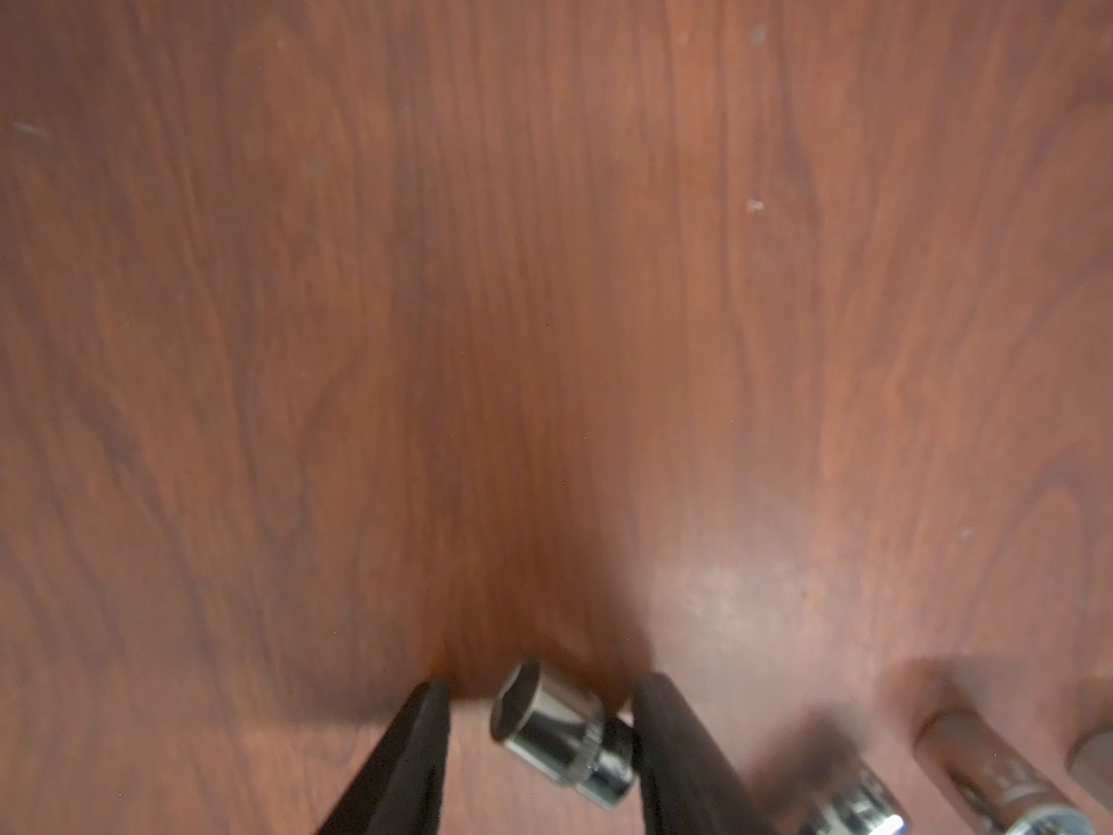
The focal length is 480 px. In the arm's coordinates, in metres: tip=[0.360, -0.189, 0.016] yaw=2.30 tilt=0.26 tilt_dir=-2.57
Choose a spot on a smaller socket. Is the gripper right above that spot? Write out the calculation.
Smaller socket: pixel (550, 721)
Where the gripper would land: (547, 691)
Offset right in the picture: about 0.001 m
Offset up in the picture: about 0.004 m
Picture right, in the arm's axes = (cos(yaw), sin(yaw)) = (cos(2.30), sin(2.30)) = (-0.666, 0.746)
Picture up, in the arm's axes = (-sin(yaw), cos(yaw)) = (-0.746, -0.666)
Move = offset right * picture right + offset up * picture up = 0.001 * (-0.666, 0.746) + 0.004 * (-0.746, -0.666) = (-0.004, -0.002) m
Goal = tip + move = (0.360, -0.189) + (-0.004, -0.002) = (0.356, -0.191) m
Length of the move = sqrt((-0.004)^2 + (-0.002)^2) = 0.004 m
Lined up (within 0.02 m)? 0.004 < 0.02, so yes
